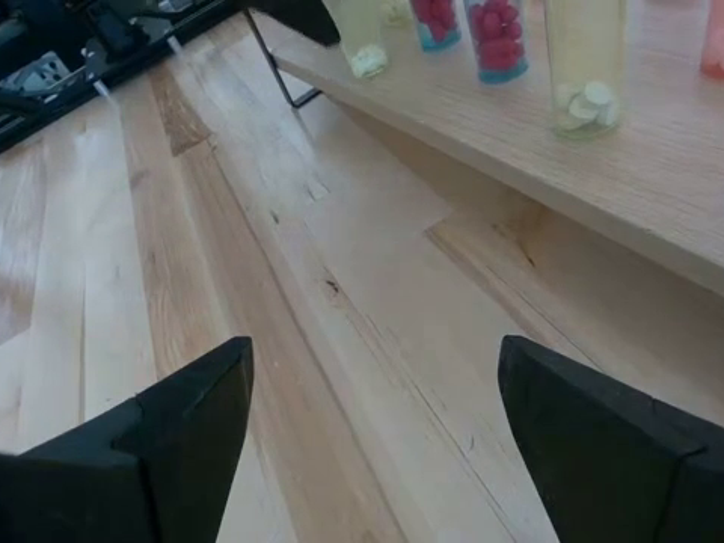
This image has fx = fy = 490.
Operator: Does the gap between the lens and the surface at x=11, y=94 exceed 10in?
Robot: yes
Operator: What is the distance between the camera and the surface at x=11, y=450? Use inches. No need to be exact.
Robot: ~10in
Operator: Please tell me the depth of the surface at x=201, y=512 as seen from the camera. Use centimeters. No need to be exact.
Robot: ~8cm
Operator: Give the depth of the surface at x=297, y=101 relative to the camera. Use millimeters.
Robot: ~399mm
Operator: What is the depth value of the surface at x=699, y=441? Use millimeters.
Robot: ~64mm
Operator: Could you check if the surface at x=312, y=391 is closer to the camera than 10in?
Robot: yes
